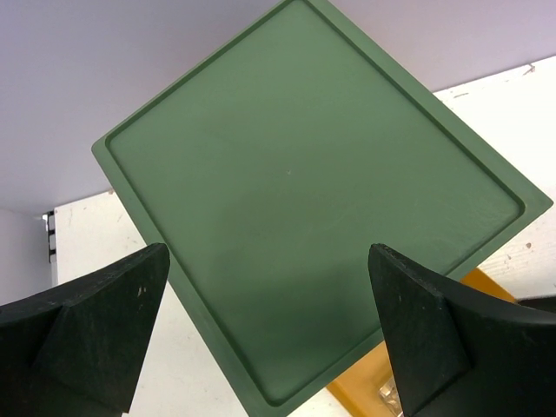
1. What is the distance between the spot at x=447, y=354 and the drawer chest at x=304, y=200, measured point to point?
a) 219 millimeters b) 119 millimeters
b
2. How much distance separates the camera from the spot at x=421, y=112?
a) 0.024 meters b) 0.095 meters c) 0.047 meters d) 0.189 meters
d
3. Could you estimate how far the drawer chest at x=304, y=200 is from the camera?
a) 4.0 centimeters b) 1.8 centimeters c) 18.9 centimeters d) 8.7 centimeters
c
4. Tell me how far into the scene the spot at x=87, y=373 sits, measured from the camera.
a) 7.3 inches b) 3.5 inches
b
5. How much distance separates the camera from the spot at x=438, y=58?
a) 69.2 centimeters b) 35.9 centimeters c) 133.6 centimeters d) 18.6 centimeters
b
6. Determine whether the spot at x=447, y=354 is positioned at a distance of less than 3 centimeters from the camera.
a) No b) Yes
a
